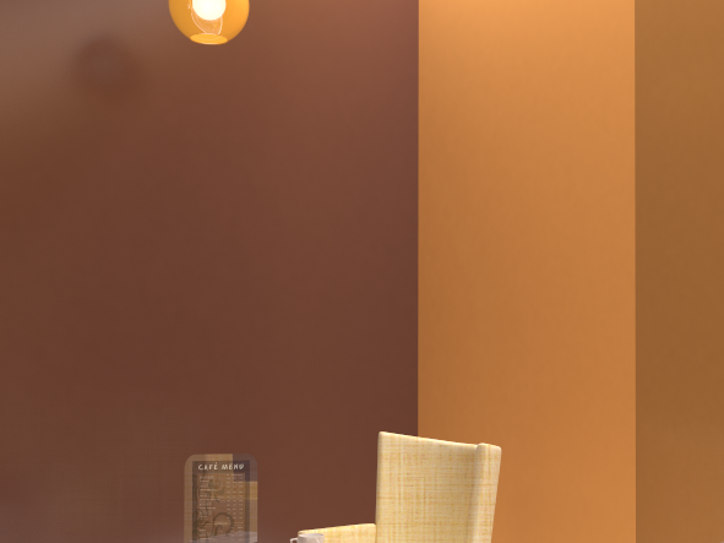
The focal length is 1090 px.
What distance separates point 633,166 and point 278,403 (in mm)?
1911

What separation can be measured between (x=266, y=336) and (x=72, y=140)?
3.78ft

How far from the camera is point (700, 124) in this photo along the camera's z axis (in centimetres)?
374

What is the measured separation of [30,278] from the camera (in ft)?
14.3

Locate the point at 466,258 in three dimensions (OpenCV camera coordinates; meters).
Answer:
(0.48, -0.06, 4.95)

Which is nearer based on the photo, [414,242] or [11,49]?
[11,49]

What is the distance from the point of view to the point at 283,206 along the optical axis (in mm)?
4971

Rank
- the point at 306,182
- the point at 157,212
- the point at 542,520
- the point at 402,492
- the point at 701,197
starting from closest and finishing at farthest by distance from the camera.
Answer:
the point at 701,197
the point at 402,492
the point at 542,520
the point at 157,212
the point at 306,182

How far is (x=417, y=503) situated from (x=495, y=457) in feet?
1.89

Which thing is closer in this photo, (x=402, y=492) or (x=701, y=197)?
(x=701, y=197)

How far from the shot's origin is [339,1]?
5.19m

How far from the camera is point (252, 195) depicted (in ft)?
16.1

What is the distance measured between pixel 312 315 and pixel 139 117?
3.76 ft

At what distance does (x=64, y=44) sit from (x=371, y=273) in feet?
5.47

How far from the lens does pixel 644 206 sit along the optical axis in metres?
3.96

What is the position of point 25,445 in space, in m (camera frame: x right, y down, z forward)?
(-1.30, 0.68, 4.29)

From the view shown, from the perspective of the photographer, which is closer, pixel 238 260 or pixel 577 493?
pixel 577 493

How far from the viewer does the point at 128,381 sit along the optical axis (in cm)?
454

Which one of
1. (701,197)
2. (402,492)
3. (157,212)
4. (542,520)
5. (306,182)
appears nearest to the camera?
(701,197)

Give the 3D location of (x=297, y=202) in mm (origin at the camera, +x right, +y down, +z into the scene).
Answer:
(-291, -309, 5009)

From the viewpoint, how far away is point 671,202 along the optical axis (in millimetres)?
3835

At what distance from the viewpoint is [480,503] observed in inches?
137

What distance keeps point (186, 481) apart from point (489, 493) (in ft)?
3.26
